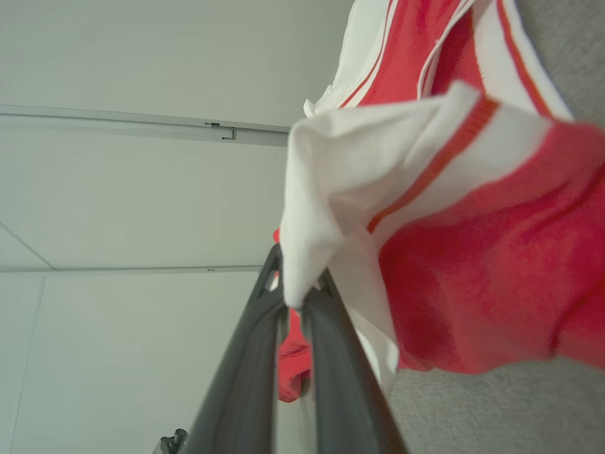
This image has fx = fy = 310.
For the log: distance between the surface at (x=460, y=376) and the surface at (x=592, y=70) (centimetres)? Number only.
12.6
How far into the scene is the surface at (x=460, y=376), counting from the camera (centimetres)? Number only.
14.4
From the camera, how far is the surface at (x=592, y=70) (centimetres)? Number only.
9.2
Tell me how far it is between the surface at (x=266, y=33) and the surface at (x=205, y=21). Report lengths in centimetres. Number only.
10.4
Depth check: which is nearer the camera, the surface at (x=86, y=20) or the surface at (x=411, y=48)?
surface at (x=411, y=48)
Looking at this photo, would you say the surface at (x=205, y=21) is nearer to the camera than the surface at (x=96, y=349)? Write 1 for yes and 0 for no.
1
